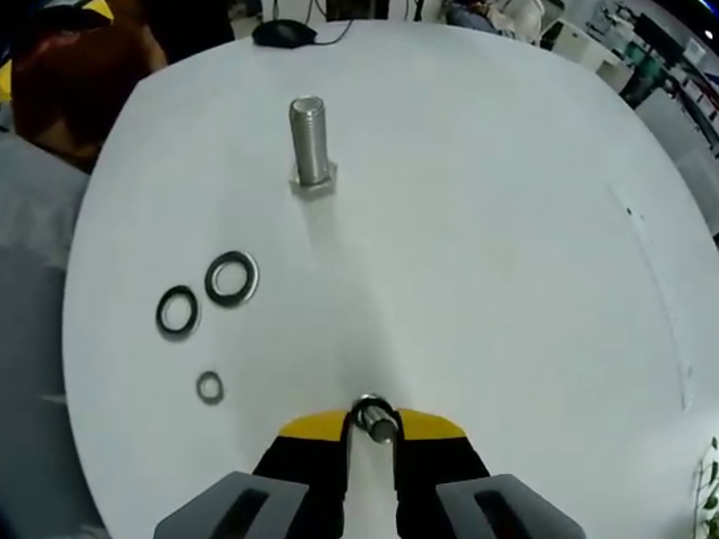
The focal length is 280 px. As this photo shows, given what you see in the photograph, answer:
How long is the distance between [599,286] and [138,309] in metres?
0.35

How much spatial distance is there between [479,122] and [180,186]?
277 millimetres

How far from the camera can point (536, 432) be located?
0.13 metres

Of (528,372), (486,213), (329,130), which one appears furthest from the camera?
(329,130)

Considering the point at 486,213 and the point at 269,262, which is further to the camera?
the point at 486,213

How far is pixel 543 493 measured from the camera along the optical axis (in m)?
0.11

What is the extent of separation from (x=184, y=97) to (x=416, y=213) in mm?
316

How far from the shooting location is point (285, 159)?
0.20 metres

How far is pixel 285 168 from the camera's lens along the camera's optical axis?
0.637 ft

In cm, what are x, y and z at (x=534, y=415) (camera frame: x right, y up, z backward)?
(10.8, -8.8, -13.1)

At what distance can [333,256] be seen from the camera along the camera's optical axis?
0.546 feet

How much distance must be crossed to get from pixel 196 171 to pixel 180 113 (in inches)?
4.90

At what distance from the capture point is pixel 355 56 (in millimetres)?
282

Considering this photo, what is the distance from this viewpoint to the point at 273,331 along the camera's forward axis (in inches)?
5.78

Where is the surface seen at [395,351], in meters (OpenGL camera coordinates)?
(0.019, -0.044, -0.145)

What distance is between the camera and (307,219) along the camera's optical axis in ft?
0.58

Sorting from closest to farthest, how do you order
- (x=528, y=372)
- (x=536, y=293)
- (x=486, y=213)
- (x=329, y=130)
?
(x=528, y=372) → (x=536, y=293) → (x=486, y=213) → (x=329, y=130)

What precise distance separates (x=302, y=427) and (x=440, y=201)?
0.16 m

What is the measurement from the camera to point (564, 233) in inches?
7.33

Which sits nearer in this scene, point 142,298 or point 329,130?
point 142,298

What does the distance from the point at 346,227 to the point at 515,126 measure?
8.89 inches

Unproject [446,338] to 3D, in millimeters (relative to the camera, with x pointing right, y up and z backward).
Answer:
(49, -38, -149)

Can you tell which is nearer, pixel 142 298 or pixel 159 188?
pixel 142 298
